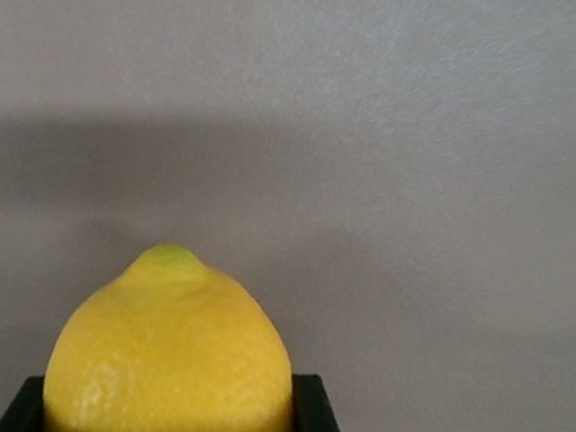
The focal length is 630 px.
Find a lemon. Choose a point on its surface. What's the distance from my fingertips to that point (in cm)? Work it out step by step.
Where the fingertips would meet: at (173, 403), depth ≈ 16.4 cm
Lemon: at (169, 382), depth ≈ 12.4 cm
Ahead = object depth - fingertip depth = 12.4 - 16.4 = -4.0 cm
Right of the fingertips ≈ 0.2 cm
Down from the fingertips ≈ -1.9 cm
Straight-line distance = √(ahead² + right² + down²) = √((-4.0)² + 0.2² + (-1.9)²) = 4.4 cm
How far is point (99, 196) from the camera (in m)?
0.219
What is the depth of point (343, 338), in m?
0.221
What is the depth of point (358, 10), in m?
0.206
